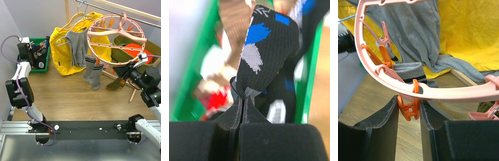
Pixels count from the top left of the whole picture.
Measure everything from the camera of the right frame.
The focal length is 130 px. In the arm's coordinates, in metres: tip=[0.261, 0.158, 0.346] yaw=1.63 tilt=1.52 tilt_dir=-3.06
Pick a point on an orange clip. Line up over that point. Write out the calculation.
Orange clip: at (411, 108)
Where the gripper would land: (409, 98)
Offset right in the picture ≈ 0.004 m
Offset up in the picture ≈ -0.014 m
Picture right, in the arm's axes = (cos(yaw), sin(yaw)) = (cos(1.63), sin(1.63)) = (-0.059, 0.998)
Picture up, in the arm's axes = (-sin(yaw), cos(yaw)) = (-0.998, -0.059)
Move = offset right * picture right + offset up * picture up = 0.004 * (-0.059, 0.998) + (-0.014) * (-0.998, -0.059) = (0.014, 0.005) m
Target = tip + move = (0.261, 0.158) + (0.014, 0.005) = (0.275, 0.163) m
Distance to move = sqrt(0.014^2 + 0.005^2) = 0.015 m
Lined up before moving (within 0.02 m)? 0.015 < 0.02, so yes
